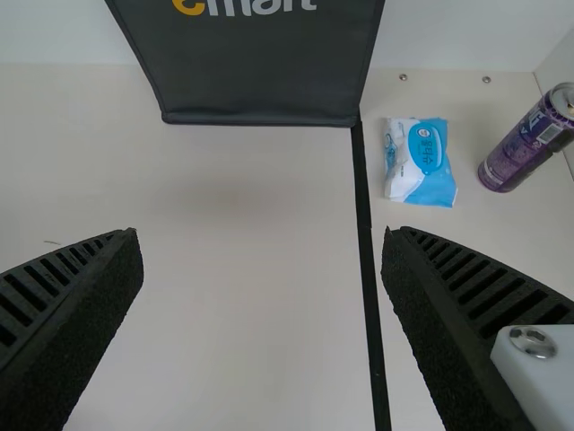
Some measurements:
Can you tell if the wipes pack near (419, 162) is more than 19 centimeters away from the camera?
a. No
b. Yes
b. Yes

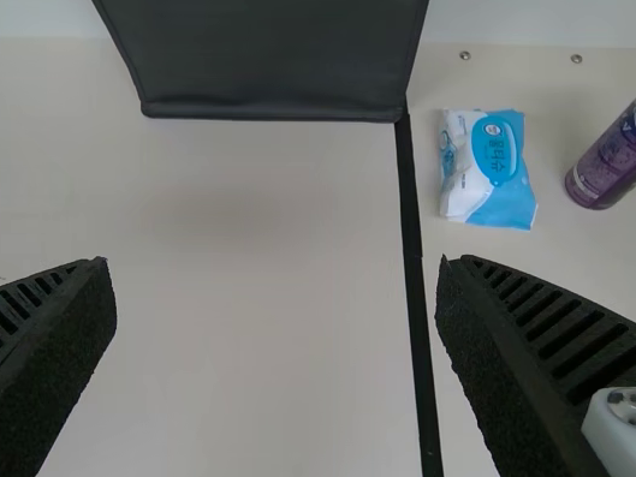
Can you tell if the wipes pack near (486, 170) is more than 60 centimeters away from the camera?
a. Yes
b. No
b. No

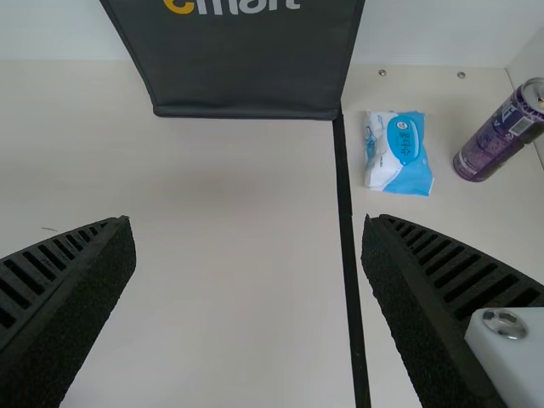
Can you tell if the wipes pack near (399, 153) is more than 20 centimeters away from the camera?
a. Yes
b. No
a. Yes

